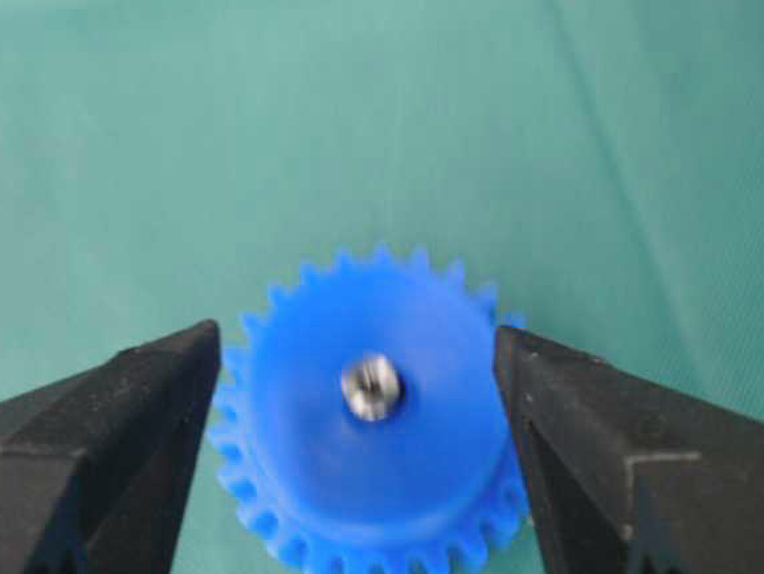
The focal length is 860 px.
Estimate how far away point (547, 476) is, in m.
0.132
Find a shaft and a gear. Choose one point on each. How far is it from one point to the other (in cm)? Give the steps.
Shaft: at (372, 387), depth ≈ 18.4 cm
Gear: at (376, 492), depth ≈ 17.9 cm
Difference in the image plane ≈ 2.1 cm
Depth difference = 18.4 - 17.9 = 0.5 cm
Straight-line distance = sqrt(difference in the image plane^2 + depth difference^2) = sqrt(2.1^2 + 0.5^2) = 2.2 cm
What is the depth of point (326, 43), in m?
0.270
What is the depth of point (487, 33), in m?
0.267
